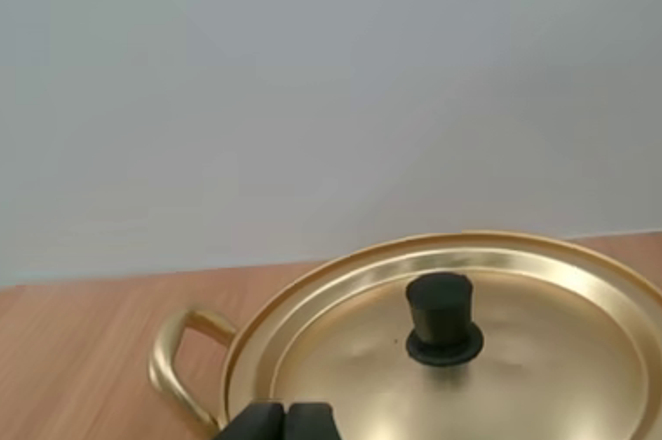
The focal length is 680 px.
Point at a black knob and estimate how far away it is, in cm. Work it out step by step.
Pixel: (443, 315)
Opposite edges: (445, 272), (445, 366)
Span in pixels = 366 - 272 = 94 px
True span ≈ 3.2 cm
Depth = focal length × true span / span in pixels = 680 × 3.2 / 94 = 23.1 cm
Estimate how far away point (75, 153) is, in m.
0.42
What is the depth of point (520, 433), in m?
0.20
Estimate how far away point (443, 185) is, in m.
0.42
